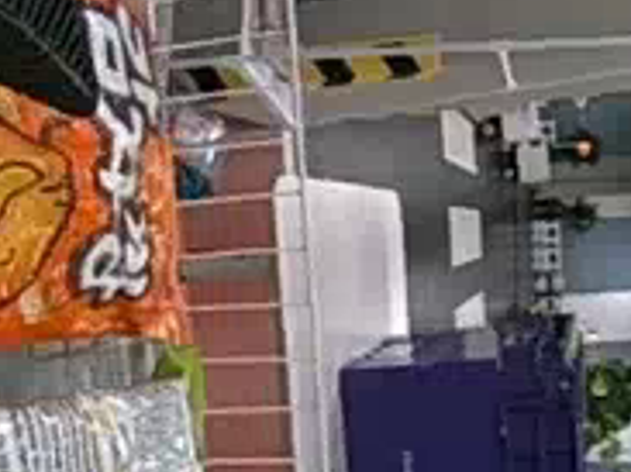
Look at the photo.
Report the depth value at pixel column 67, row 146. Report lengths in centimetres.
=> 26.2 centimetres
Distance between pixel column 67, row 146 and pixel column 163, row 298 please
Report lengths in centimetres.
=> 10.1 centimetres
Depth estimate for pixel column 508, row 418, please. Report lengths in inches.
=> 37.1 inches
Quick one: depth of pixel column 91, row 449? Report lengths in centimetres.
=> 27.7 centimetres
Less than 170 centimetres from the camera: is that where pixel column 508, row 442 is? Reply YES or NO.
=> YES
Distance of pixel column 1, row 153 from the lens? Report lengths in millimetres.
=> 234 millimetres
